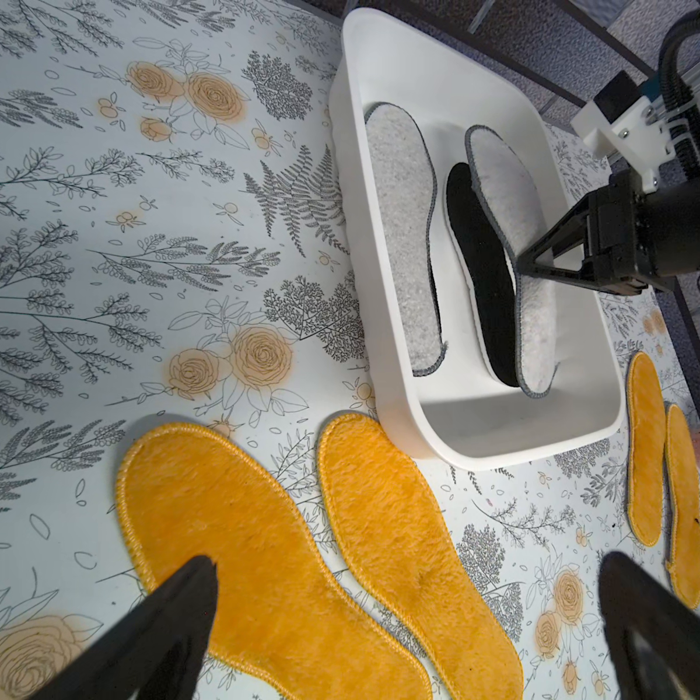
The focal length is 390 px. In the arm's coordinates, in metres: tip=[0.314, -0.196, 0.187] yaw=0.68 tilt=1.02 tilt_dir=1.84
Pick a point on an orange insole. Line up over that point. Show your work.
Orange insole: pixel (382, 506)
Going straight down, the gripper lands at: (241, 552)
Error right in the picture ≈ 0.091 m
Error up in the picture ≈ 0.027 m
Picture right, in the arm's axes = (cos(yaw), sin(yaw)) = (cos(0.68), sin(0.68)) = (0.778, 0.629)
Picture up, in the arm's axes = (-sin(yaw), cos(yaw)) = (-0.629, 0.778)
Move = error right × picture right + error up × picture up = 0.091 × (0.778, 0.629) + 0.027 × (-0.629, 0.778) = (0.054, 0.078) m
Goal = tip + move = (0.314, -0.196) + (0.054, 0.078) = (0.368, -0.118) m
Distance to move = √(0.054² + 0.078²) = 0.095 m
Lined up to begin with (within 0.02 m)? 0.095 ≥ 0.02, so no
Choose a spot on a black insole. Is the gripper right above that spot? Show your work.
Black insole: pixel (480, 246)
Going straight down, the gripper lands at: (241, 552)
Error right in the picture ≈ 0.180 m
Error up in the picture ≈ 0.254 m
Picture right, in the arm's axes = (cos(yaw), sin(yaw)) = (cos(0.68), sin(0.68)) = (0.778, 0.629)
Picture up, in the arm's axes = (-sin(yaw), cos(yaw)) = (-0.629, 0.778)
Move = error right × picture right + error up × picture up = 0.180 × (0.778, 0.629) + 0.254 × (-0.629, 0.778) = (-0.020, 0.311) m
Goal = tip + move = (0.314, -0.196) + (-0.020, 0.311) = (0.294, 0.115) m
Distance to move = √((-0.020)² + 0.311²) = 0.312 m
Lined up (within 0.02 m)? 0.312 ≥ 0.02, so no
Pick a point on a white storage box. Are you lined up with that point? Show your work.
White storage box: pixel (452, 416)
Going straight down, the gripper lands at: (241, 552)
Error right in the picture ≈ 0.156 m
Error up in the picture ≈ 0.095 m
Picture right, in the arm's axes = (cos(yaw), sin(yaw)) = (cos(0.68), sin(0.68)) = (0.778, 0.629)
Picture up, in the arm's axes = (-sin(yaw), cos(yaw)) = (-0.629, 0.778)
Move = error right × picture right + error up × picture up = 0.156 × (0.778, 0.629) + 0.095 × (-0.629, 0.778) = (0.062, 0.172) m
Goal = tip + move = (0.314, -0.196) + (0.062, 0.172) = (0.376, -0.024) m
Distance to move = √(0.062² + 0.172²) = 0.183 m
Lined up (within 0.02 m)? 0.183 ≥ 0.02, so no
